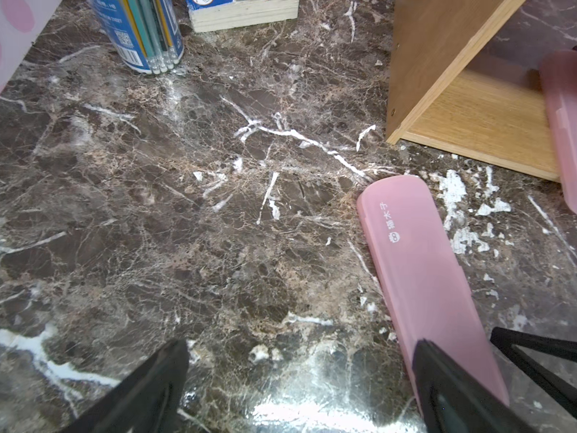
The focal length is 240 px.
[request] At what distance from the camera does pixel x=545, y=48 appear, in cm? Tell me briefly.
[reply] Maybe 35.7 cm.
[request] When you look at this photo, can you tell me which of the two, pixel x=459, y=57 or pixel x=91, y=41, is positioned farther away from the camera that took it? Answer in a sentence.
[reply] Pixel x=91, y=41 lies farther out.
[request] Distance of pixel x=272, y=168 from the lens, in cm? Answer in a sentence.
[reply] The depth is 25.3 cm.
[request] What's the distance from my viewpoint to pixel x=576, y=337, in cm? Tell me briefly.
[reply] Approximately 24.2 cm.
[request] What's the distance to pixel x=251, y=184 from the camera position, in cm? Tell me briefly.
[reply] Approximately 24.6 cm.
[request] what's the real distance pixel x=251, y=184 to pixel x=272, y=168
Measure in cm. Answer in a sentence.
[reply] My estimate is 2.7 cm.
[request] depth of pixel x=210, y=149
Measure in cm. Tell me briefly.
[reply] Depth: 25.1 cm.
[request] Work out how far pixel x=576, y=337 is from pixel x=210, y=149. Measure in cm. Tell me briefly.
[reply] About 42.6 cm apart.
